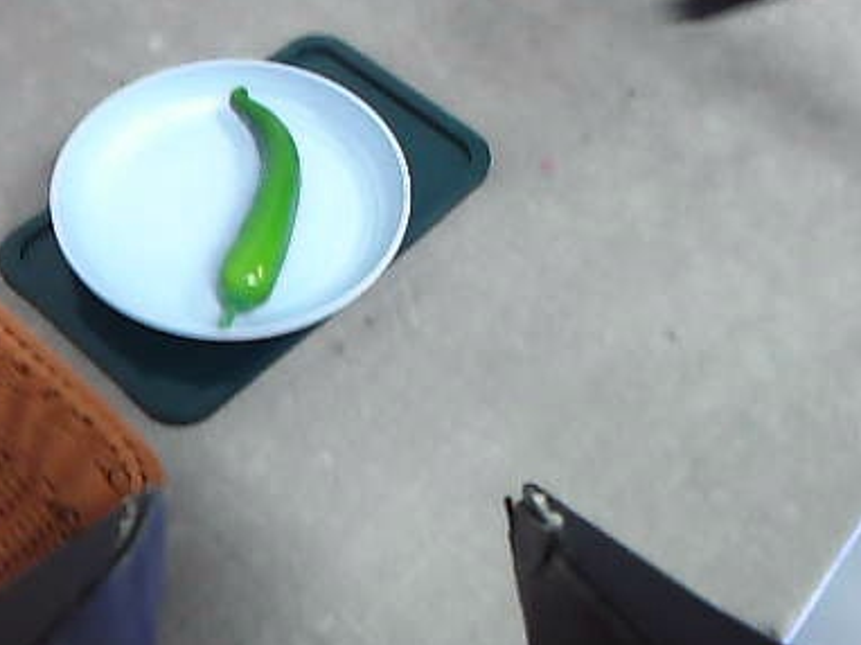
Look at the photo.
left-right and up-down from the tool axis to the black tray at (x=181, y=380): 3.3 inches to the left, 5.8 inches down
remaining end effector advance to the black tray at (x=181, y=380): 14.8 inches
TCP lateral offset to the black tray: 3.3 inches to the left
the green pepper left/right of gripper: left
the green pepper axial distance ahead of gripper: 16.1 inches
